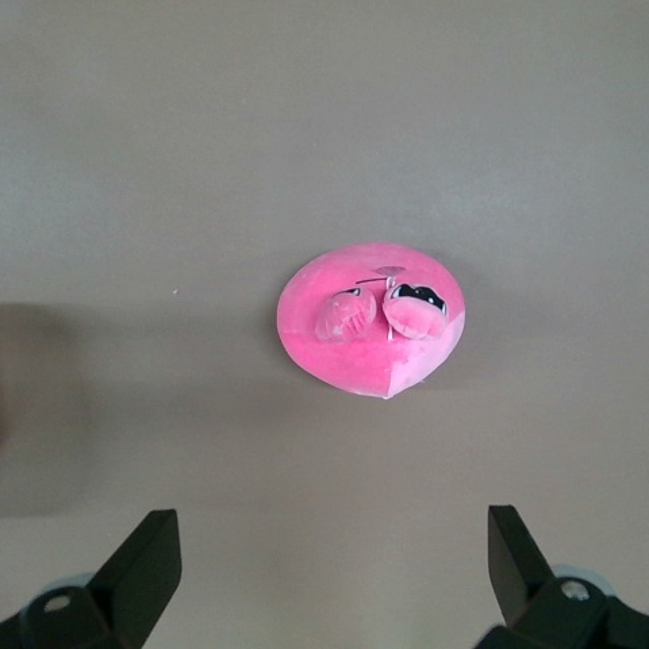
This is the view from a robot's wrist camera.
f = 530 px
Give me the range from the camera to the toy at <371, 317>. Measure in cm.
Approx. 44.1 centimetres
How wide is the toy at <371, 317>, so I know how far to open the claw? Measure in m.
Approx. 0.168 metres
